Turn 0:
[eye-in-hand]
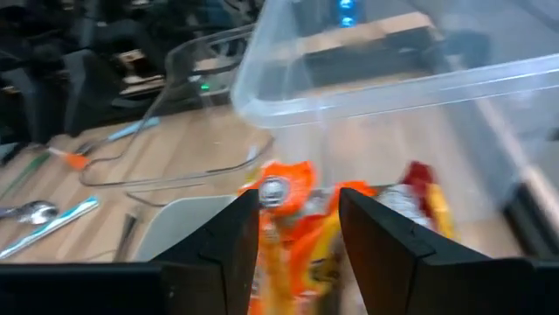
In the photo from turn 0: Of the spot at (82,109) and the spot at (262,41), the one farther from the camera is the spot at (82,109).
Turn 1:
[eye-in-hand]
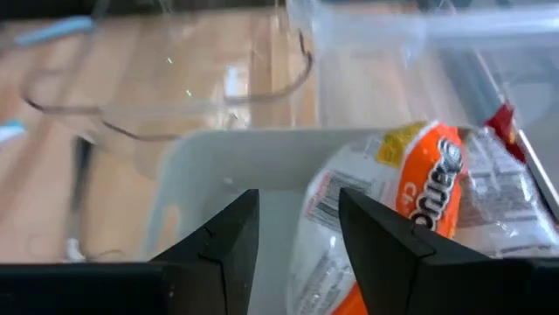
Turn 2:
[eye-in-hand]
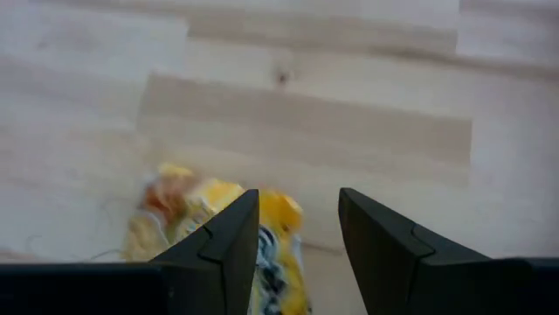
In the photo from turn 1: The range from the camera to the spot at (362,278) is 86 millimeters.
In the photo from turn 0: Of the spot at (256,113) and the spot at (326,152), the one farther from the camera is the spot at (326,152).
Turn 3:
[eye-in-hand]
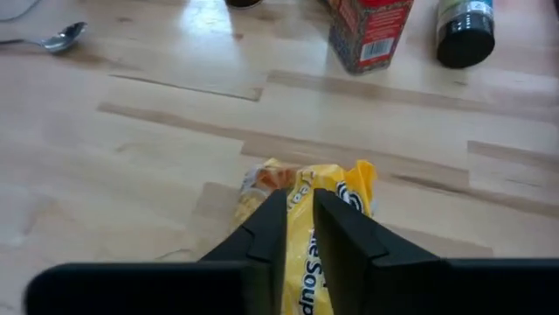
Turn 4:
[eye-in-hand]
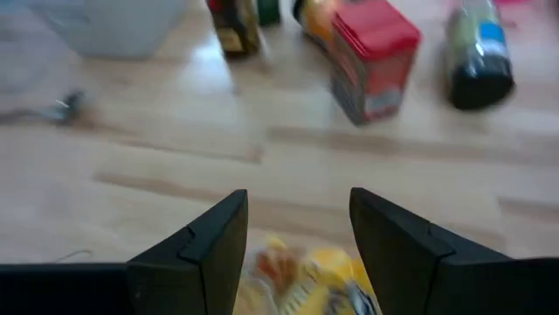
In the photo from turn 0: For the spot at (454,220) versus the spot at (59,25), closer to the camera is the spot at (454,220).
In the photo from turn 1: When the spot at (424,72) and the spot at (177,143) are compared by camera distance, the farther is the spot at (424,72).
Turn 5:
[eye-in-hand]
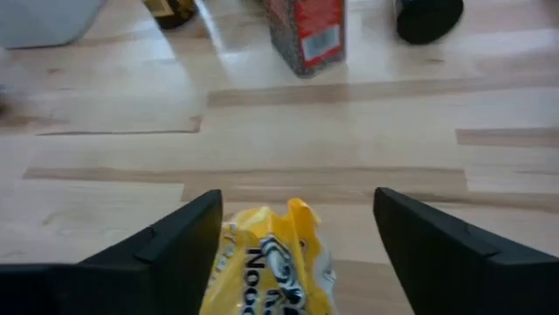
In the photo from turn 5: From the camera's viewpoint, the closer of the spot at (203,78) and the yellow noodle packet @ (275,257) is the yellow noodle packet @ (275,257).
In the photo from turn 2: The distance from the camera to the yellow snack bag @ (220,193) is 134 millimeters.
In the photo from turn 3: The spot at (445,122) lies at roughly 245 millimeters from the camera.
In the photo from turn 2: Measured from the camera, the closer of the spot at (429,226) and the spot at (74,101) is the spot at (429,226).
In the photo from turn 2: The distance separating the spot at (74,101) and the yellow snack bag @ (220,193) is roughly 147 millimeters.
